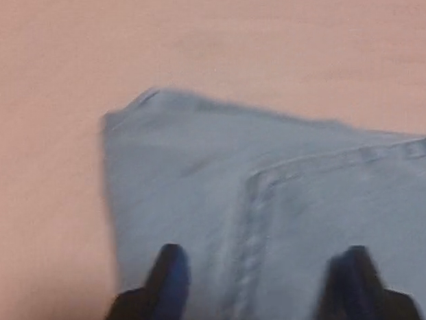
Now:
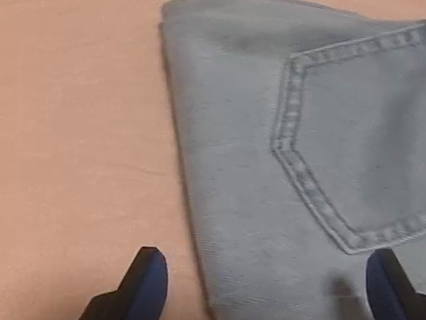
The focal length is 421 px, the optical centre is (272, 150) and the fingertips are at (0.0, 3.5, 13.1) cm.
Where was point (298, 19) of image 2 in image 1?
[260, 135]
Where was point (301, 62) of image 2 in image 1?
[264, 180]
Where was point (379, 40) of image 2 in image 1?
[368, 150]
